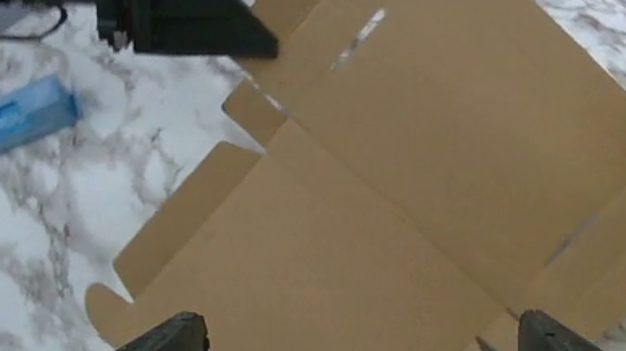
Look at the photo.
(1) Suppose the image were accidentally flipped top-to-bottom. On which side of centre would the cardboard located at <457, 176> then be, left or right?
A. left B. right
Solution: B
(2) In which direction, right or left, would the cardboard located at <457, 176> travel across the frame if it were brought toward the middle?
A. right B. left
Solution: B
